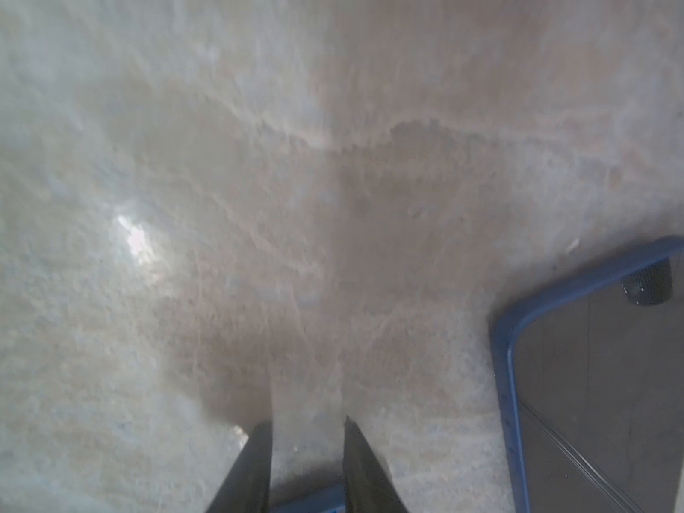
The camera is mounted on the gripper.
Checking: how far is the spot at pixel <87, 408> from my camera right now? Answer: 7.2 cm
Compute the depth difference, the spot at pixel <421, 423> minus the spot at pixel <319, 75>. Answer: 3.5 cm
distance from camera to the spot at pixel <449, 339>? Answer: 9.7 cm
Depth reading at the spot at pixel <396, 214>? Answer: 8.2 cm
